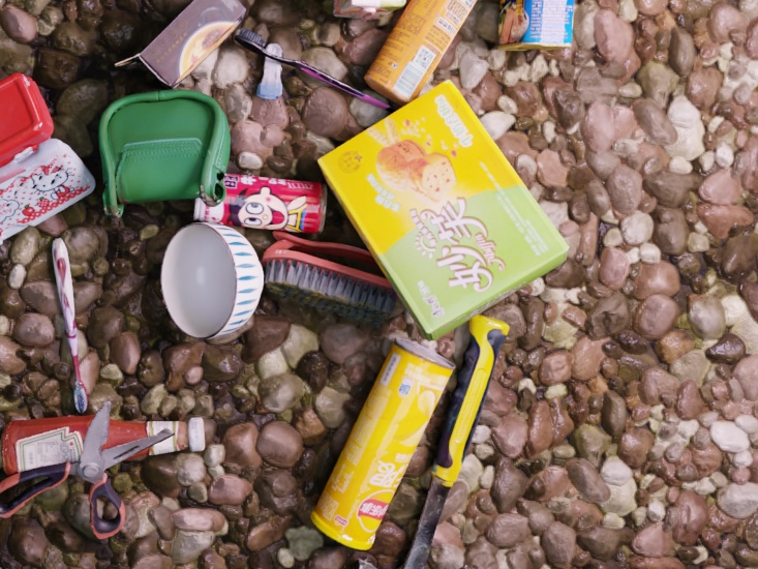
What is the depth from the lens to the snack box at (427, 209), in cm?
93.5
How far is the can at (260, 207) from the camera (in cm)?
97.5
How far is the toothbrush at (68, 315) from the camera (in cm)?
99.3
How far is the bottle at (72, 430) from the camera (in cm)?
98.4
